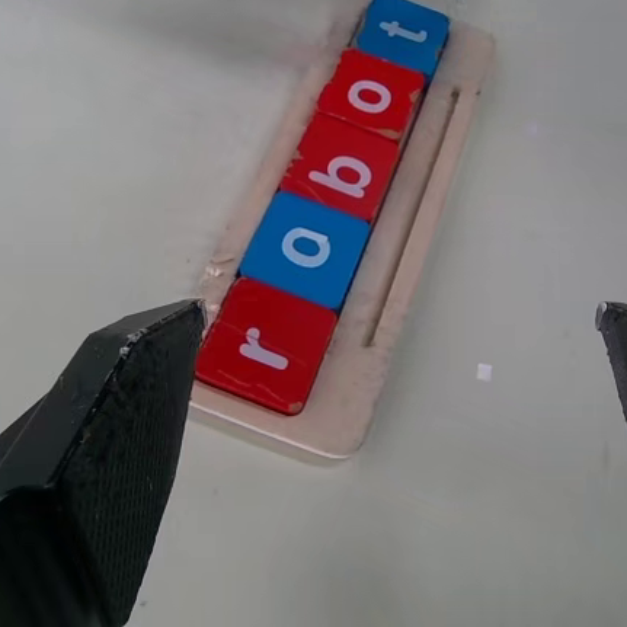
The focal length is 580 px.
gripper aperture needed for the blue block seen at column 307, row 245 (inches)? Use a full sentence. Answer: To fit around the blue block seen at column 307, row 245, the fingers should spread 1.2 inches.
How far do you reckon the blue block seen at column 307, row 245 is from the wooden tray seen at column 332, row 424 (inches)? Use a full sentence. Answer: Going straight from the blue block seen at column 307, row 245 to the wooden tray seen at column 332, row 424 covers 2.1 inches.
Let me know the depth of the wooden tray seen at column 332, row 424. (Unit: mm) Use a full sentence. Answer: The wooden tray seen at column 332, row 424 sits 156 millimeters from the camera.
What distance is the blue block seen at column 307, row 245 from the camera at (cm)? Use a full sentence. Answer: The camera is separated from the blue block seen at column 307, row 245 by 17.1 centimeters.
